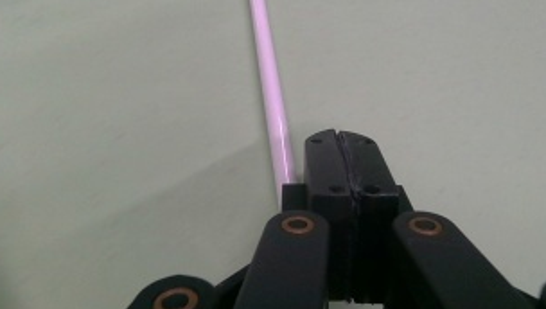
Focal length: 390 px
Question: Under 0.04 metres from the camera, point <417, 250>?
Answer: no

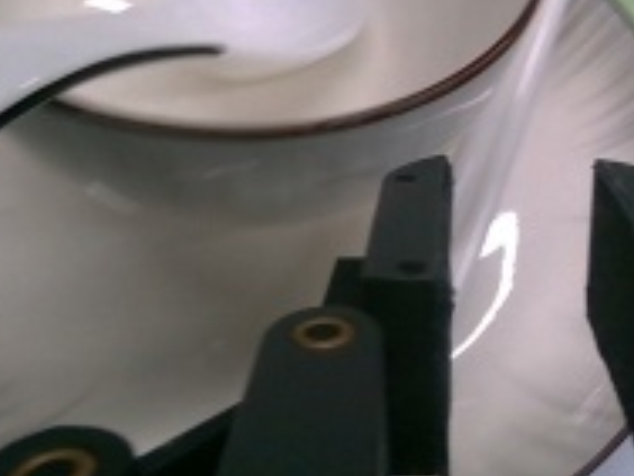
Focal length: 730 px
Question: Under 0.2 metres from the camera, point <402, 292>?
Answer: yes

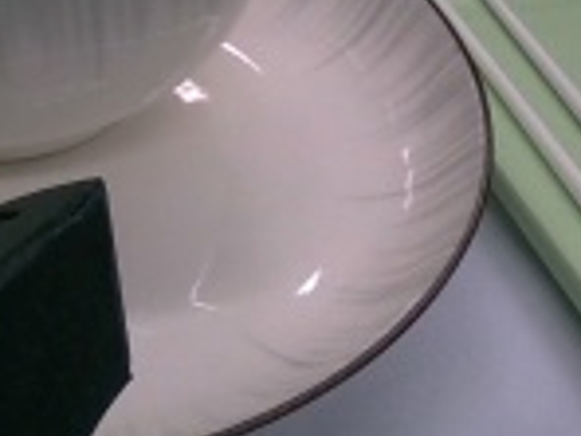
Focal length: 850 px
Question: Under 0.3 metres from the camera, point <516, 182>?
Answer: yes

